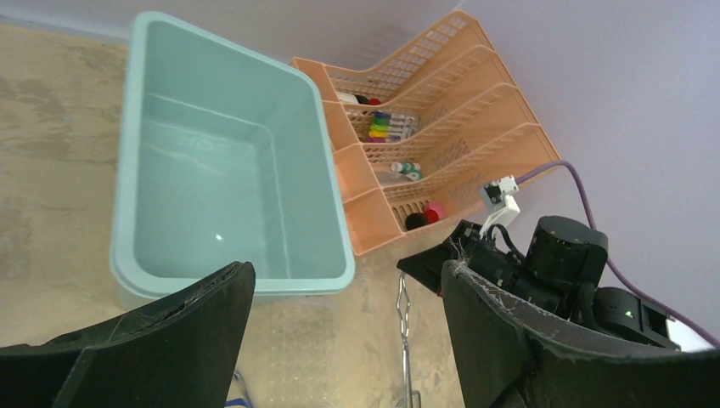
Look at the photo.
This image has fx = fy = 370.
Estimate how far the bin at (x=127, y=169) sits to the left or right of the gripper tips. (in inches) Format: JSON Use signs: + is right. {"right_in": -6.8}
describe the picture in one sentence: A wrist-camera view of a worktop with an empty teal plastic tub, an orange tiered organizer holding small items, a thin metal tool, and a black robotic gripper with a purple cable on the right.
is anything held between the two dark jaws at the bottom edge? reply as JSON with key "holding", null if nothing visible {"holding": null}
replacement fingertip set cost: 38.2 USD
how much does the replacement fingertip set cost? 38.2 USD
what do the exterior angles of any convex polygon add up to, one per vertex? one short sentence They add up to 360 degrees.
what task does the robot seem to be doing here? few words handling a thin metal tool
What's the approach-axis offset to the bin at (x=127, y=169) from the fingertips? (in inches) Format: JSON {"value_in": 4.9}
